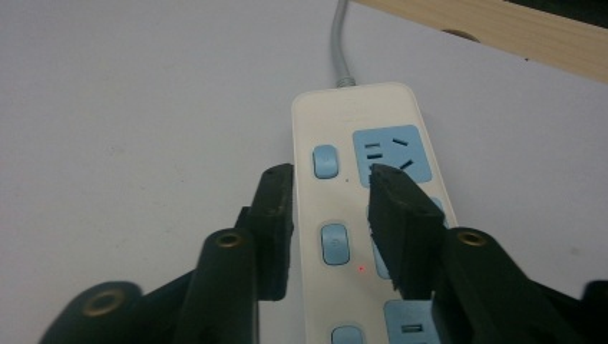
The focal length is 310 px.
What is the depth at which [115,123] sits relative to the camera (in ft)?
0.74

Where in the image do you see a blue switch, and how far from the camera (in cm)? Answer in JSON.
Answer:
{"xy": [334, 241], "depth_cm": 13.7}

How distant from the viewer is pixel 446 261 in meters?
0.07

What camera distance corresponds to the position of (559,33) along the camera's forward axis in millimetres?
232

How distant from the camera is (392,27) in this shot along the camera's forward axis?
250mm

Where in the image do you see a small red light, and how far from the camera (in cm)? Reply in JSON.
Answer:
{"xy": [362, 270], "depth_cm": 13.1}

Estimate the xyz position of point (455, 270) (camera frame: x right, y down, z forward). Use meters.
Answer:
(0.032, 0.021, 0.065)

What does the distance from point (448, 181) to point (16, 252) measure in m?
0.25

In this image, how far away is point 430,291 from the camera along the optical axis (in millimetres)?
78

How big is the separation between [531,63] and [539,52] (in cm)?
1.6

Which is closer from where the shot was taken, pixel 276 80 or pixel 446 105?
pixel 446 105

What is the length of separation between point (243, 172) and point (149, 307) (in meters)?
0.14

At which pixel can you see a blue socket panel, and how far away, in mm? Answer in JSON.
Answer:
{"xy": [393, 152], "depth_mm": 157}

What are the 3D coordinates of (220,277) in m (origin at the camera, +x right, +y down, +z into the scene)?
(-0.017, 0.021, 0.062)

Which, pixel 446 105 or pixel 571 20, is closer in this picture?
pixel 446 105

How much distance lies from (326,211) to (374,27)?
17.8cm

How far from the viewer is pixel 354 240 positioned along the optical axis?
0.451 ft

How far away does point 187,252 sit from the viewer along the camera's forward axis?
0.17 metres

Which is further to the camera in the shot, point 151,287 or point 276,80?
point 276,80

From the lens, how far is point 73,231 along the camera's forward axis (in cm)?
18.4
